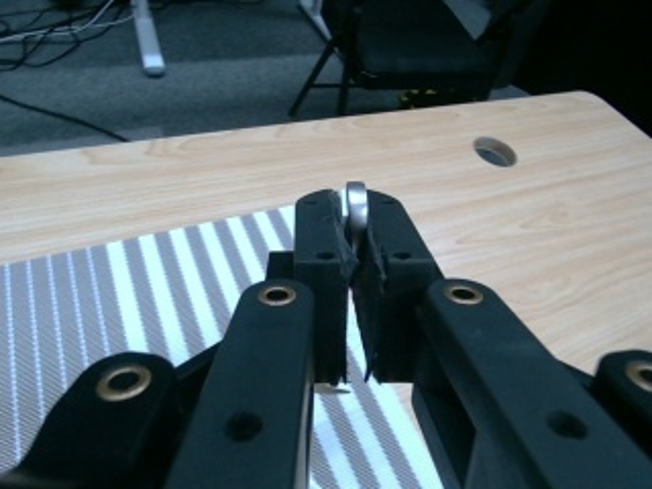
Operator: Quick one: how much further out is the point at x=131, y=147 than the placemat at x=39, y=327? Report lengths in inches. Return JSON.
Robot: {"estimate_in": 4.5}
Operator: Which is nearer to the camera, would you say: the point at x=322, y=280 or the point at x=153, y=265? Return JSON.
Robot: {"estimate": "point at x=322, y=280"}
